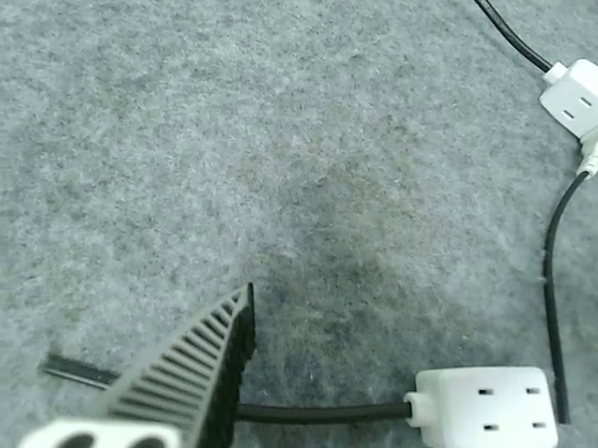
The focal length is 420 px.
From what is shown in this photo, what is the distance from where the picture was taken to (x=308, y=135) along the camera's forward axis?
19.9 cm

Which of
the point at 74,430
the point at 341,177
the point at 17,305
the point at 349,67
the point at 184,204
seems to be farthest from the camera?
the point at 349,67

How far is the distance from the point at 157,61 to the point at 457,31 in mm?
177

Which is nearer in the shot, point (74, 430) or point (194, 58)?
point (74, 430)

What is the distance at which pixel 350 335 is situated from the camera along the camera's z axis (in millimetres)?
169

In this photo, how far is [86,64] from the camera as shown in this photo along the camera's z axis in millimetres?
181

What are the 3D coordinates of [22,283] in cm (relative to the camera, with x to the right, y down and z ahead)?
(-9.5, 2.0, 14.6)

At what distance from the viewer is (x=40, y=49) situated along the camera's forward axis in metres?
0.178

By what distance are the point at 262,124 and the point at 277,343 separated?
9.8 cm

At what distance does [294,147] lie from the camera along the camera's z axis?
19.4 cm

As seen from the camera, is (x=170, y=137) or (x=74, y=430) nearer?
(x=74, y=430)

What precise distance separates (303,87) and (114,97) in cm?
8.7

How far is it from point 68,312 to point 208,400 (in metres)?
0.089

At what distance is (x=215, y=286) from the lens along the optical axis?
0.163 metres

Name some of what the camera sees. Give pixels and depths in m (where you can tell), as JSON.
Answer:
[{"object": "black cord", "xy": [322, 412]}, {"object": "white outlet socket", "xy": [486, 408], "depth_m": 0.150}]

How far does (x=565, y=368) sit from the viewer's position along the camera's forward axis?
190 millimetres

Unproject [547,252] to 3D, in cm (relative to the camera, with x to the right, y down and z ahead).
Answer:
(12.3, 1.3, 20.8)

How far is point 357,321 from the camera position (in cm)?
17.2
